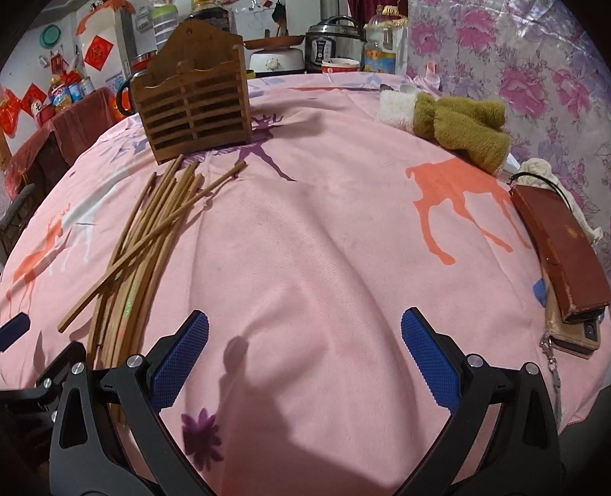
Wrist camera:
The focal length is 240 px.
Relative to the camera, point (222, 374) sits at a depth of 11 centimetres.
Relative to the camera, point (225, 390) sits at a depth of 10 centimetres.
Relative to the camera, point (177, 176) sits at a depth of 24 centimetres.
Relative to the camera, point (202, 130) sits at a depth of 26 centimetres.
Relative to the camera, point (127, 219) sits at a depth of 20 centimetres.
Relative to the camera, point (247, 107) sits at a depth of 25 centimetres.
